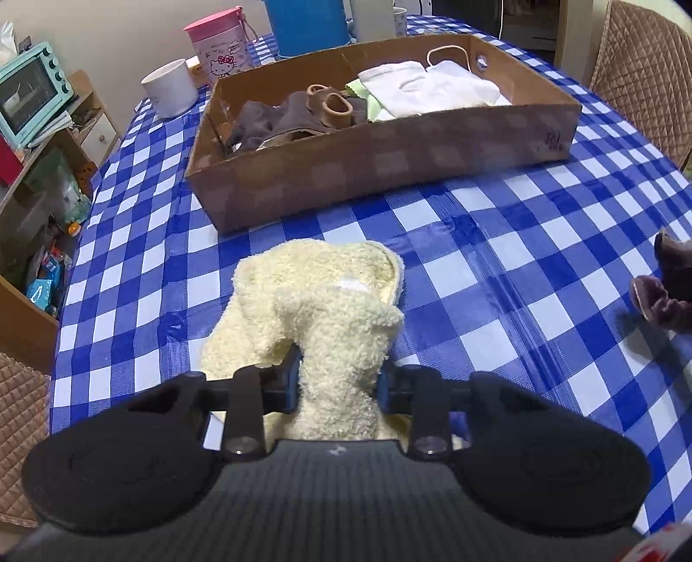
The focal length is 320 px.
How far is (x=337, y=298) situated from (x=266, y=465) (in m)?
0.083

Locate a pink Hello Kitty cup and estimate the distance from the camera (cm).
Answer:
[222, 45], 38.5 cm

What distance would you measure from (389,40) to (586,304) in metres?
0.361

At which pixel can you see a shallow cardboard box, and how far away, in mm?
(389, 159), 225 mm

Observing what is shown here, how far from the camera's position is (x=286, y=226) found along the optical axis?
250 millimetres

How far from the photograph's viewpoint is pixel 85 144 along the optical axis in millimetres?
797

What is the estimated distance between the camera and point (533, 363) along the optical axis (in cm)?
15.9

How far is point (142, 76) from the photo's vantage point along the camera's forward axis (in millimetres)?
904

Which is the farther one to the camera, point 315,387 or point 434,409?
point 315,387

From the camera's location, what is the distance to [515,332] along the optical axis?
0.567ft

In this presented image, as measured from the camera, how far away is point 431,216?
231 millimetres

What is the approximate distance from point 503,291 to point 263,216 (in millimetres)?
185

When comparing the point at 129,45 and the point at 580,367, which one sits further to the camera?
the point at 129,45

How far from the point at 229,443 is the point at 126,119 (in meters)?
1.449

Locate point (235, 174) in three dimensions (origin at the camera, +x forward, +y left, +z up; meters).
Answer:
(0.210, 0.071, 0.069)

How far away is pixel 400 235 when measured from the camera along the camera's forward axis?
225 millimetres

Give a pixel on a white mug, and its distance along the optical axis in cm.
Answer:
[171,88], 40.3 cm

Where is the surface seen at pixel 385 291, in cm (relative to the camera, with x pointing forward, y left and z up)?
(15.7, -2.4, -0.9)

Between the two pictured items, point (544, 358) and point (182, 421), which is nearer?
point (182, 421)

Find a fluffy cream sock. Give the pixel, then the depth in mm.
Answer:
[320, 298], 133 mm

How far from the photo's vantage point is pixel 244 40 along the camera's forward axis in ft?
1.337
